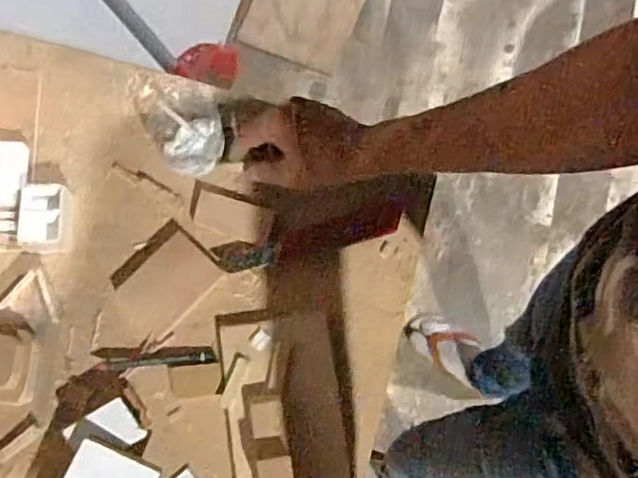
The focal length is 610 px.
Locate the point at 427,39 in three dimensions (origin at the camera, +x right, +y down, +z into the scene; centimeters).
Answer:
(26.2, -48.3, 161.4)

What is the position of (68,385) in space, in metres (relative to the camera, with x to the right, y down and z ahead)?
(-0.229, 0.134, 0.532)

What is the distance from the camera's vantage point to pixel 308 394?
1.798 ft

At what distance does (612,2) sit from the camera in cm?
162.8

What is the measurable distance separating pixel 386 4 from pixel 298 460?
135.3cm

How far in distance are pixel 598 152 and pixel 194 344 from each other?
36.2 cm

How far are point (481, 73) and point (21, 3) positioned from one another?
3.527 feet

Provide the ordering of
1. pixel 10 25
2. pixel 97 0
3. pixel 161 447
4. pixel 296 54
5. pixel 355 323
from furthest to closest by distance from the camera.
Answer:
pixel 296 54 > pixel 97 0 > pixel 10 25 > pixel 355 323 > pixel 161 447

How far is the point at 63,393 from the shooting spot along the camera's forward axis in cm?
52.9

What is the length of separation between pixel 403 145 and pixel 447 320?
912 mm

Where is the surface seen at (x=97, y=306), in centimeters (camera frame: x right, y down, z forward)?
(-21.0, 6.6, 56.3)

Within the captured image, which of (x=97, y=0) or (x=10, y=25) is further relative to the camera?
(x=97, y=0)

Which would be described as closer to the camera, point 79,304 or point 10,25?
point 79,304

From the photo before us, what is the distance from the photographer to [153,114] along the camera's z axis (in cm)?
63.6

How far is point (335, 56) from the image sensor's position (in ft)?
5.262

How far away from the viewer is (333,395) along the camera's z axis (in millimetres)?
554

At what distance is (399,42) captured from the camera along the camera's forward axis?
161.6 cm

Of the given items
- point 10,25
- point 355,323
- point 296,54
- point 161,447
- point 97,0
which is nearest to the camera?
point 161,447

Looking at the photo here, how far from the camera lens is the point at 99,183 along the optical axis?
603mm

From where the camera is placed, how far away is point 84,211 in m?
0.593

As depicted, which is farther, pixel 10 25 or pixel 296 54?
pixel 296 54

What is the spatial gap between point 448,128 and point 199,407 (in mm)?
317

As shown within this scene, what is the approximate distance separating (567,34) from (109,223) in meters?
1.354
